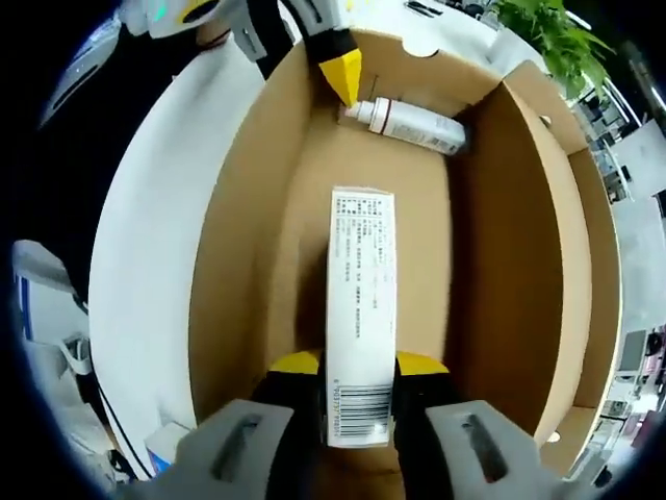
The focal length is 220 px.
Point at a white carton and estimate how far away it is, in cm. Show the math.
Pixel: (361, 247)
Edges: (327, 317), (395, 318)
Span in the image = sqrt((395 - 327)**2 + (318 - 317)**2) = 68 px
Physical span ~ 2.6 cm
Distance = focal length * physical span / span in the image = 220 * 2.6 / 68 = 8.4 cm
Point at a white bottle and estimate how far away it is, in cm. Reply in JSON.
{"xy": [417, 125], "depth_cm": 15.5}
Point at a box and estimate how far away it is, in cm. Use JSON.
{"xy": [507, 245], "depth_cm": 11.7}
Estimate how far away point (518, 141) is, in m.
0.102
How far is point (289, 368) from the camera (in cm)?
8.0
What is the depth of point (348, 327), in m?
0.079
